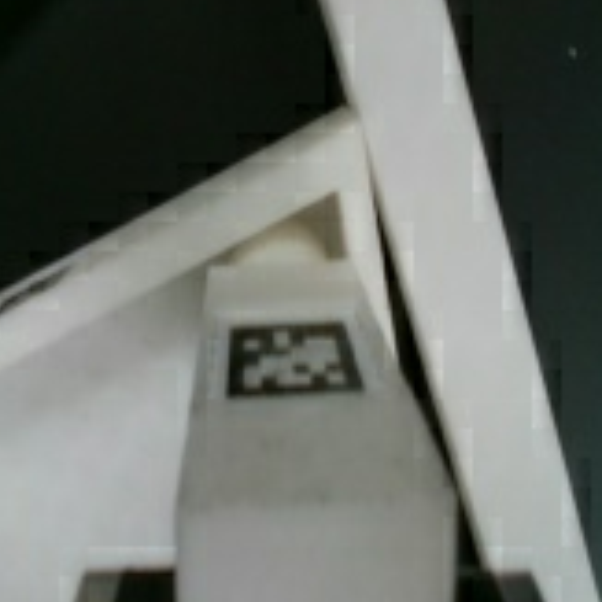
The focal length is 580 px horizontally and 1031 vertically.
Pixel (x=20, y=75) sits 5.6 in from the camera.
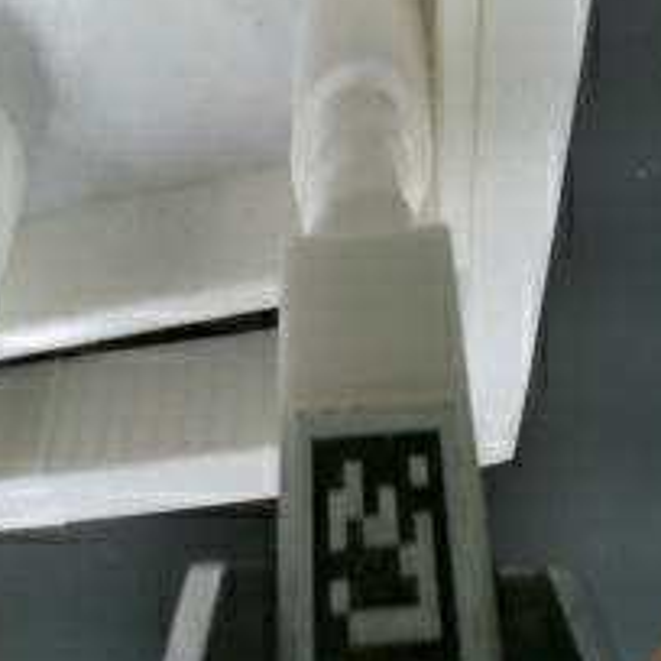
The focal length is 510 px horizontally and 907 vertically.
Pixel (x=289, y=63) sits 5.5 in from the camera.
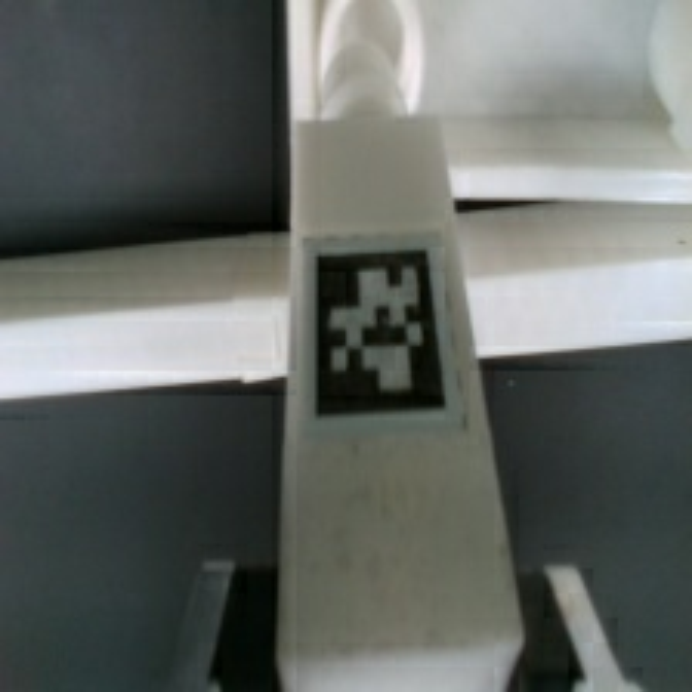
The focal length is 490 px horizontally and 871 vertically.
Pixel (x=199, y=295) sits 7.2 in from the camera.
